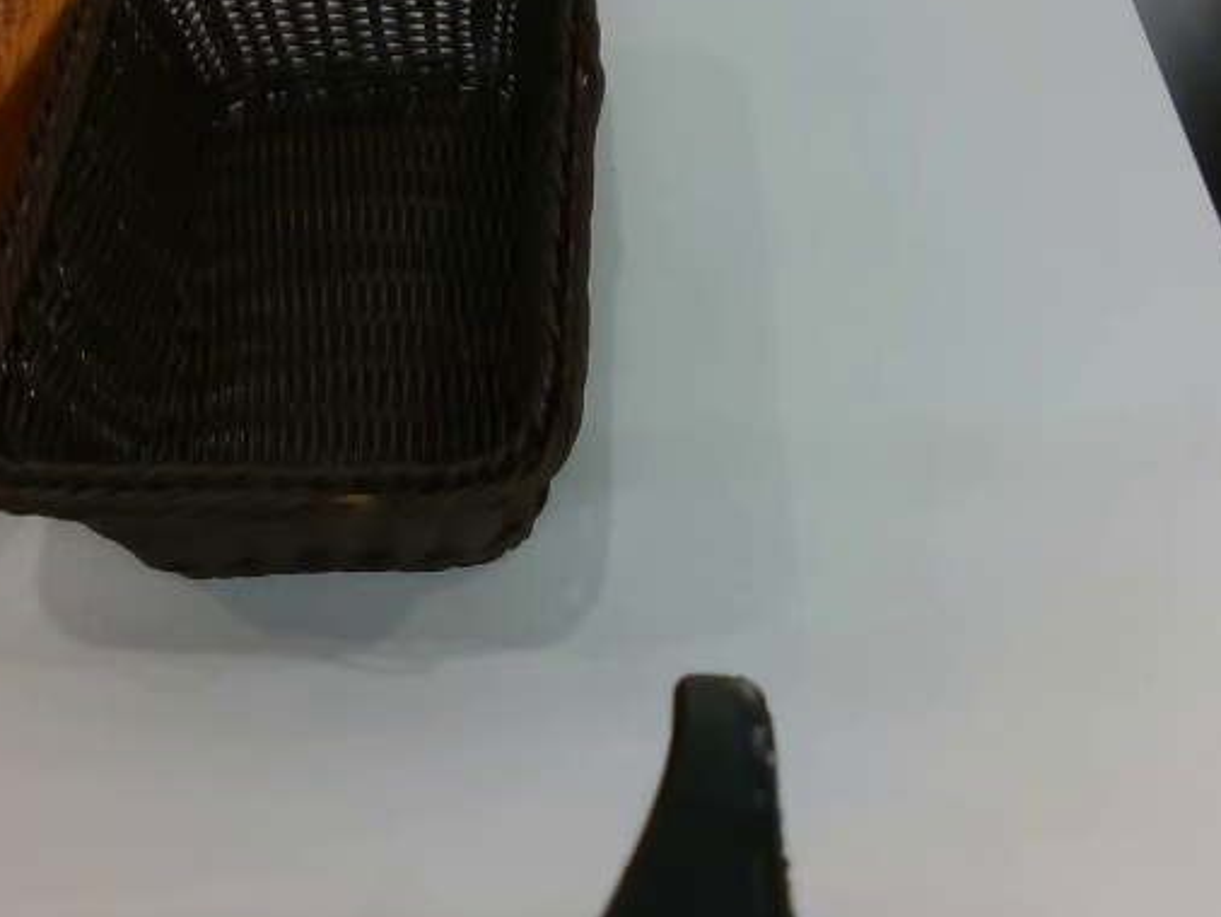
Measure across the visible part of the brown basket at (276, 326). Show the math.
Real size ≈ 21.3 cm
Edge pixels: (10, 202), (587, 249)
Apparent size = sqrt((587 - 10)^2 + (249 - 202)^2) = 579 px
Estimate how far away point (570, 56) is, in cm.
56.9
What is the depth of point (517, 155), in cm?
65.2
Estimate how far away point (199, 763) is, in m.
0.50
